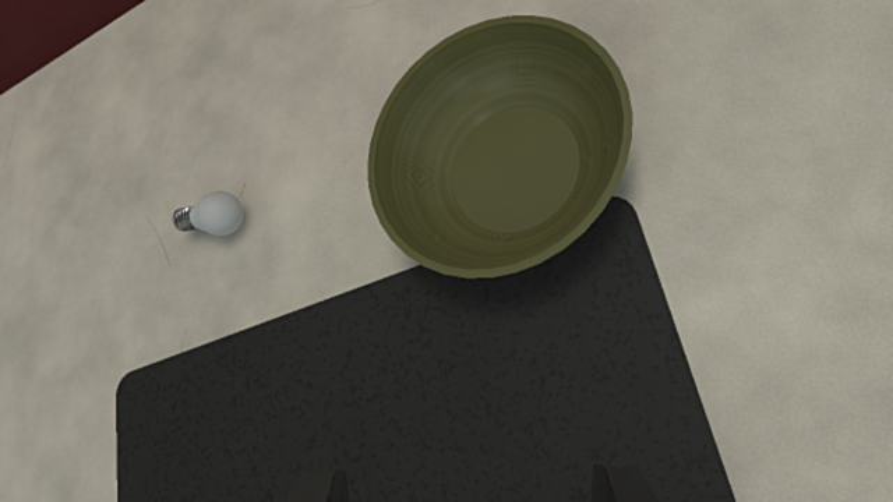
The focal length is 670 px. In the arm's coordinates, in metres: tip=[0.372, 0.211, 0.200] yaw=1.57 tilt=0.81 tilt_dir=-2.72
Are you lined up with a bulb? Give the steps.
Bulb: pixel (211, 215)
Spot straight below the gripper: (621, 469)
Offset right in the picture ~ -0.176 m
Offset up in the picture ~ 0.116 m
Picture right, in the arm's axes = (cos(yaw), sin(yaw)) = (cos(1.57), sin(1.57)) = (0.001, 1.000)
Picture up, in the arm's axes = (-sin(yaw), cos(yaw)) = (-1.000, 0.001)
Move = offset right * picture right + offset up * picture up = -0.176 * (0.001, 1.000) + 0.116 * (-1.000, 0.001) = (-0.116, -0.176) m
Goal = tip + move = (0.372, 0.211) + (-0.116, -0.176) = (0.256, 0.035) m
Distance to move = sqrt((-0.116)**2 + (-0.176)**2) = 0.211 m
Lined up (within 0.02 m)? 0.211 >= 0.02, so no
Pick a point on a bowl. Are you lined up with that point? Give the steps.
Bowl: pixel (500, 147)
Spot straight below the gripper: (621, 469)
Offset right in the picture ~ -0.036 m
Offset up in the picture ~ 0.127 m
Picture right, in the arm's axes = (cos(yaw), sin(yaw)) = (cos(1.57), sin(1.57)) = (0.001, 1.000)
Picture up, in the arm's axes = (-sin(yaw), cos(yaw)) = (-1.000, 0.001)
Move = offset right * picture right + offset up * picture up = -0.036 * (0.001, 1.000) + 0.127 * (-1.000, 0.001) = (-0.127, -0.036) m
Goal = tip + move = (0.372, 0.211) + (-0.127, -0.036) = (0.245, 0.175) m
Distance to move = sqrt((-0.127)**2 + (-0.036)**2) = 0.132 m
Lined up (within 0.02 m)? 0.132 >= 0.02, so no
